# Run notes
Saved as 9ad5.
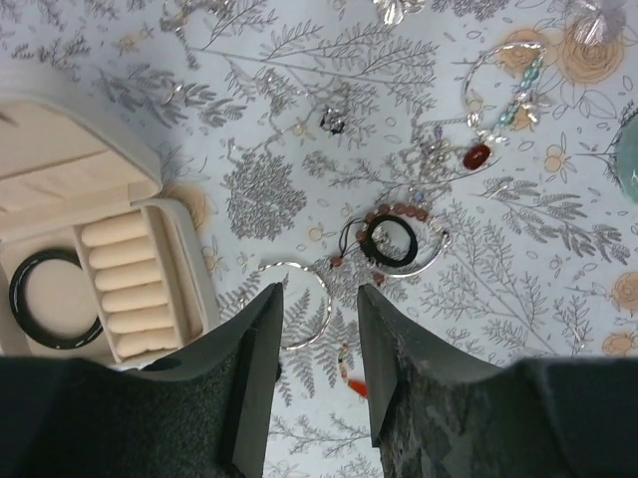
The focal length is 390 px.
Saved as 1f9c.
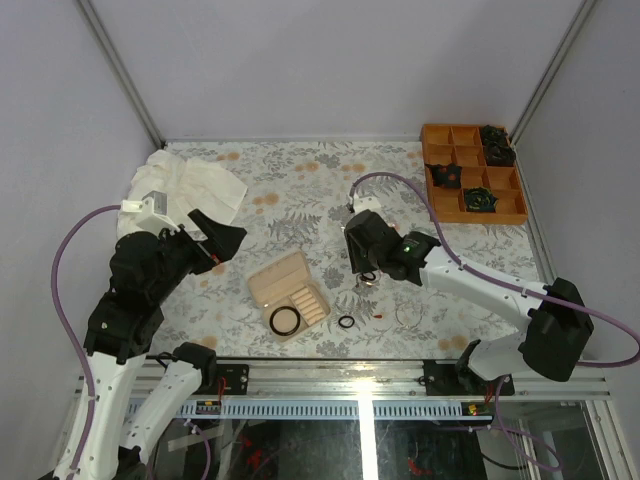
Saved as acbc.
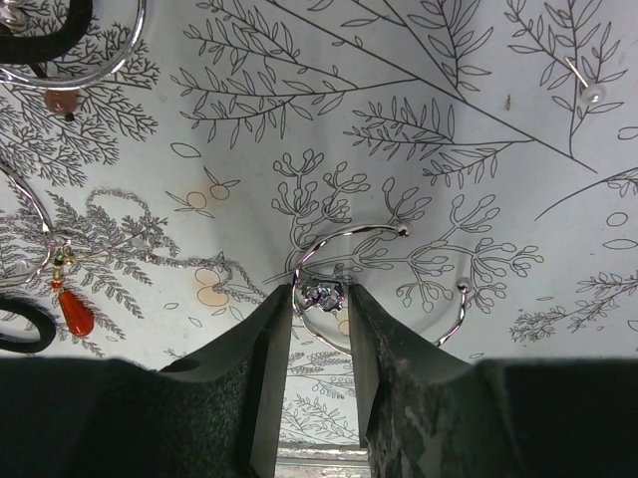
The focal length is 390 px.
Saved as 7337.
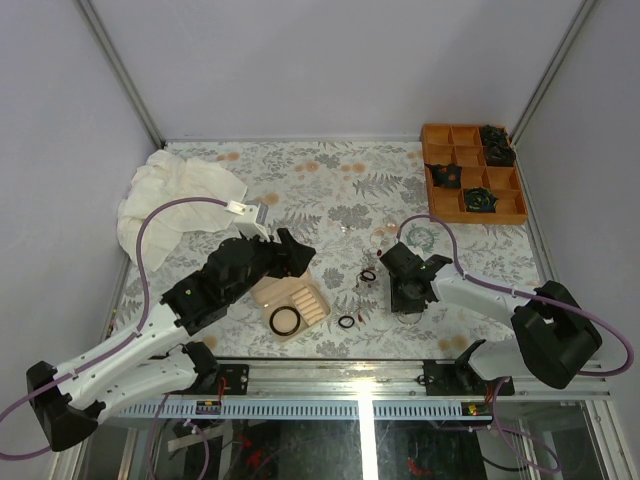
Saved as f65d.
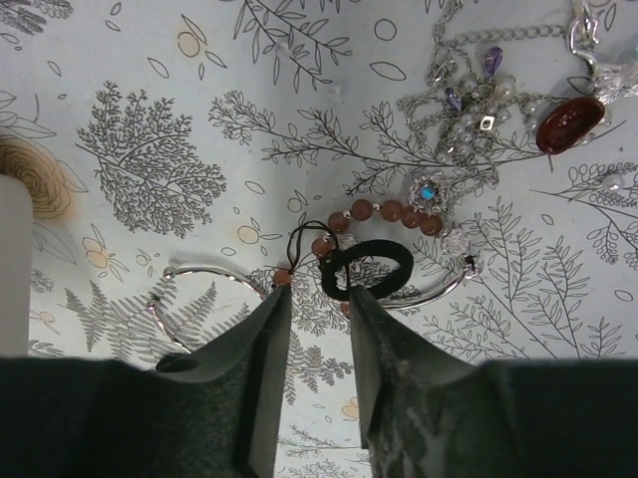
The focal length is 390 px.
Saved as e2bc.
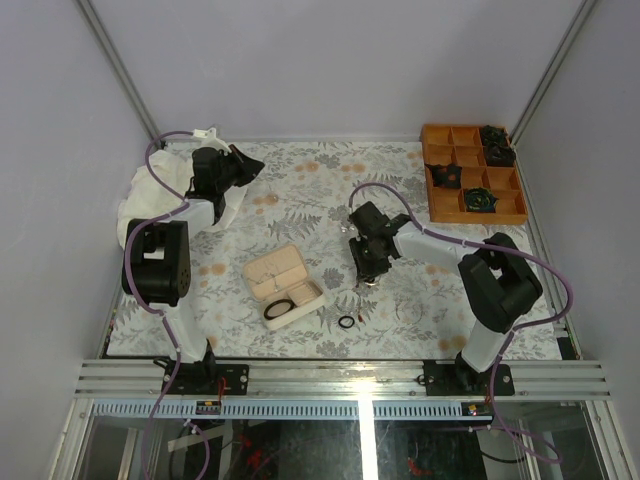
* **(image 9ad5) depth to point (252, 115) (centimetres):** 26
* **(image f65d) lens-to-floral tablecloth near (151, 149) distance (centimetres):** 15
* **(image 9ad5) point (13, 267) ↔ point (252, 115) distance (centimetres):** 21
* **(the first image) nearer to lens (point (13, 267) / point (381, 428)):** point (381, 428)
